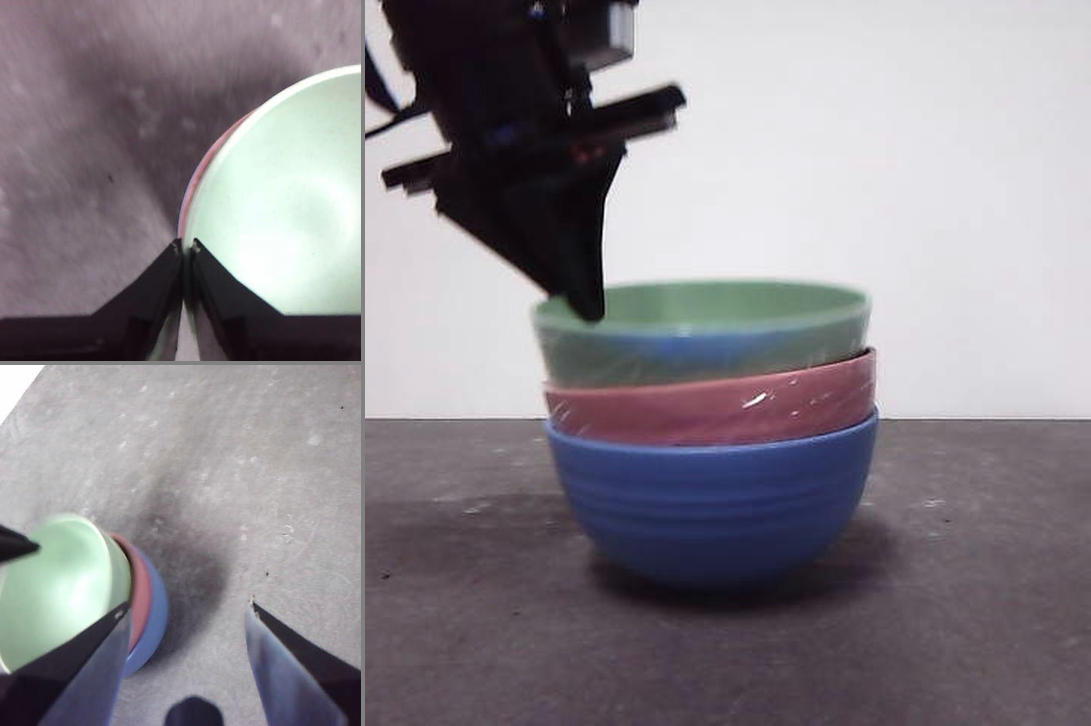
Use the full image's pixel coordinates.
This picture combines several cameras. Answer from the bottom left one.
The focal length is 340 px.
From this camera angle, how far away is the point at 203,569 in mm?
391

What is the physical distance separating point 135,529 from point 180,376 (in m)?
0.316

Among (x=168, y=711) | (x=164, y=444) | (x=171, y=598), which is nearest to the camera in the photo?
(x=168, y=711)

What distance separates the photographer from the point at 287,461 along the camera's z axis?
0.413 m

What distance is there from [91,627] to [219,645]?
10.07 inches

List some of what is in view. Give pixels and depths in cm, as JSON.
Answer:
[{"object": "red bowl", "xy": [139, 591], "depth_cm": 29.1}, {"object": "green bowl", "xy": [55, 591], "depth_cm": 34.5}]

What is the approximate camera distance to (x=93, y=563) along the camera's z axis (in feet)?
1.111

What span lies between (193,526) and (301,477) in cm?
14.0

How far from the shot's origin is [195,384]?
575 mm

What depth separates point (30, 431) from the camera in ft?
2.489

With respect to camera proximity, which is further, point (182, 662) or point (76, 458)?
point (76, 458)

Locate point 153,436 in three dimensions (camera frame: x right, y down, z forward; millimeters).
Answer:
(-44, -179, 556)

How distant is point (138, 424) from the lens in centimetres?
59.1

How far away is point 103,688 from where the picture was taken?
3.90 inches

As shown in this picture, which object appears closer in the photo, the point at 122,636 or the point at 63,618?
the point at 122,636

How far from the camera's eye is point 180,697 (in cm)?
33.4

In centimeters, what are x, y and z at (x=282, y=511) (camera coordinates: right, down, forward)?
(11.6, -3.9, 38.2)

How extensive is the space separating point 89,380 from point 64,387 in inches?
3.02
